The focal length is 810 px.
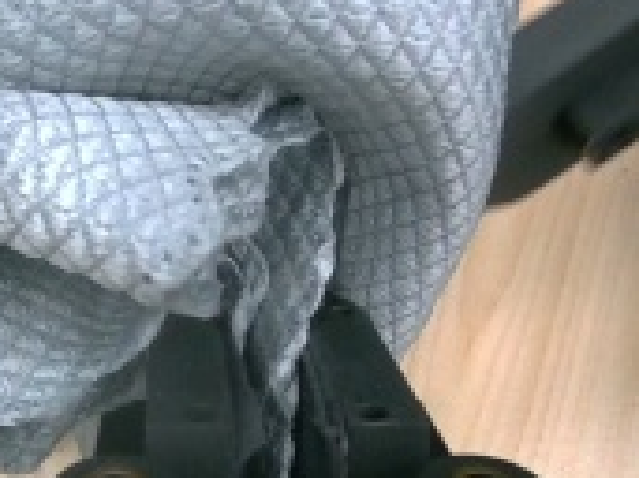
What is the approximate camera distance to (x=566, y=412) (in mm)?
191

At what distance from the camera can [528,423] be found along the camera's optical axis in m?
0.187

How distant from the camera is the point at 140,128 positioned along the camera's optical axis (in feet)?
0.243

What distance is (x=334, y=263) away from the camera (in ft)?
0.315

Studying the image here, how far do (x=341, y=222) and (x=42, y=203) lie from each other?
37 millimetres

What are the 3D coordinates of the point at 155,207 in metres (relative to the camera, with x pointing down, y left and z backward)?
(-0.003, 0.015, -0.073)

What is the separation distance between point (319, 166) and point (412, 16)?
0.068 ft

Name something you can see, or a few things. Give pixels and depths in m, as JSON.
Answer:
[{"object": "soft cloth", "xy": [132, 173], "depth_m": 0.072}]

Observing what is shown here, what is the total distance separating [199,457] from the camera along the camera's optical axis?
74 mm

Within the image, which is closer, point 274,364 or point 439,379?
point 274,364

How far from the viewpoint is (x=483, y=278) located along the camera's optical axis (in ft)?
0.662

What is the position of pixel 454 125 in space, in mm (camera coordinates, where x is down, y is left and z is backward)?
(-11, -13, -85)

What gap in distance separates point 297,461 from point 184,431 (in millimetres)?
18

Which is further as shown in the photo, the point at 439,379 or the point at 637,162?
the point at 637,162

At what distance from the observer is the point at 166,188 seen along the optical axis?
0.242 ft

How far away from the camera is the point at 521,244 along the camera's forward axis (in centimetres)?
20.8
